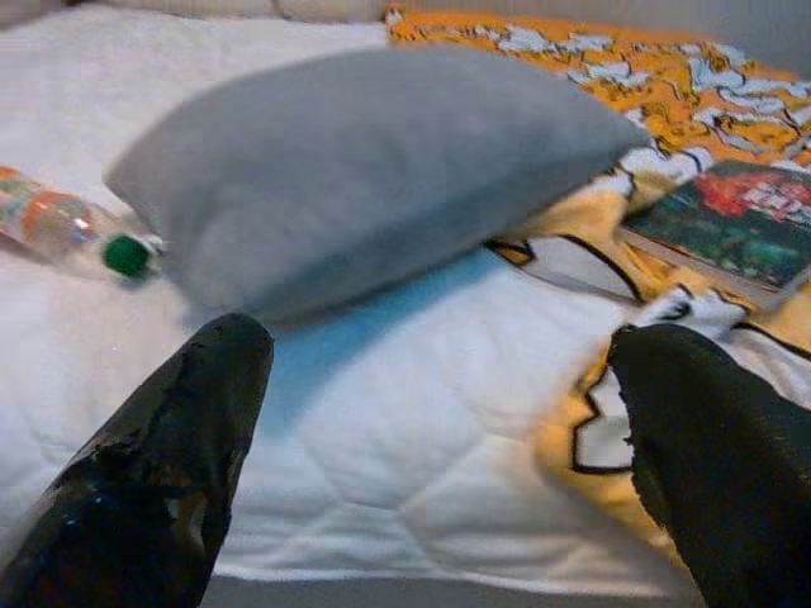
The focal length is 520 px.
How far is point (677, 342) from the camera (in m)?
0.084
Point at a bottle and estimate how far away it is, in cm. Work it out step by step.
Pixel: (69, 231)
Edges: (54, 264), (82, 200)
Size in pixels = sqrt((82 - 54)^2 + (264 - 200)^2) = 70 px
Real size: about 5.5 cm
Depth = focal length * real size / size in pixels = 520 * 5.5 / 70 = 40.9 cm
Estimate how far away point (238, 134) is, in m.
0.299
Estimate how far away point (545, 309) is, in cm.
40.1
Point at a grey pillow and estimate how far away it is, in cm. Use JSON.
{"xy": [302, 186], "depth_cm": 28.7}
